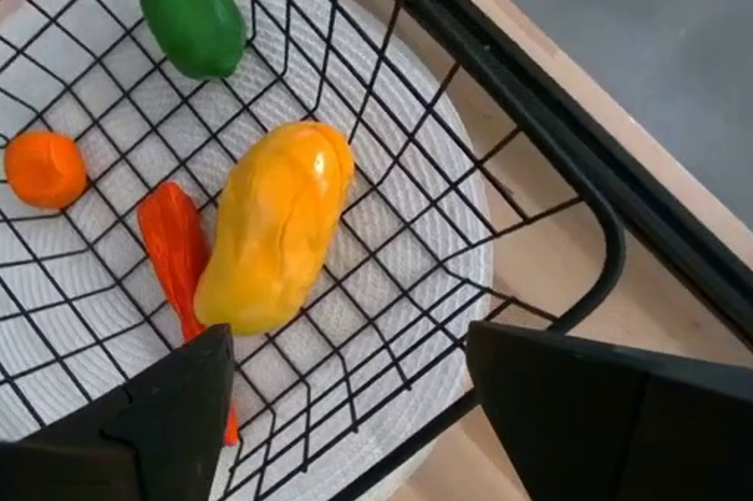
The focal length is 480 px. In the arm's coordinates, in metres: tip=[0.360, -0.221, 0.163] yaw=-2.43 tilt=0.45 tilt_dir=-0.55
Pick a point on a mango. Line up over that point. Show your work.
Mango: pixel (268, 227)
Spot straight below the gripper: (367, 312)
Gap right in the image ~ -0.046 m
Gap up in the image ~ 0.042 m
Image right, in the arm's axes = (cos(yaw), sin(yaw)) = (cos(-2.43), sin(-2.43)) = (-0.757, -0.653)
Image up, in the arm's axes = (-sin(yaw), cos(yaw)) = (0.653, -0.757)
Move = gap right * image right + gap up * image up = -0.046 * (-0.757, -0.653) + 0.042 * (0.653, -0.757) = (0.062, -0.002) m
New position = tip + move = (0.360, -0.221) + (0.062, -0.002) = (0.422, -0.223) m
Length of the move = sqrt(0.062**2 + (-0.002)**2) = 0.062 m
Already lined up (within 0.02 m)? 0.062 >= 0.02, so no
